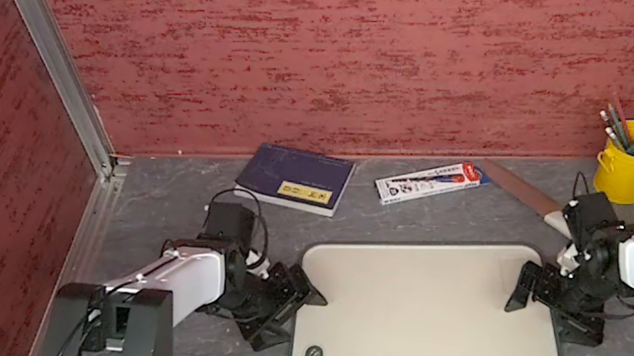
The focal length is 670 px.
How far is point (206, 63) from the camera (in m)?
1.108
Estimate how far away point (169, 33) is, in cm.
106.5
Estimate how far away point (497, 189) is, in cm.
118.8
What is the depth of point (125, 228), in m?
1.137
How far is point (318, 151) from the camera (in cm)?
126.0
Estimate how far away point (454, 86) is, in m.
1.148
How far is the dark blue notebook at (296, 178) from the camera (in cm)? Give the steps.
Actual size ≈ 18.6 cm
Opposite edges: (248, 165), (345, 191)
Size in pixels = √((345 - 248)² + (191 - 165)²) = 100 px
Distance from the camera = focal length × actual size / size in pixels = 670 × 18.6 / 100 = 124.6 cm
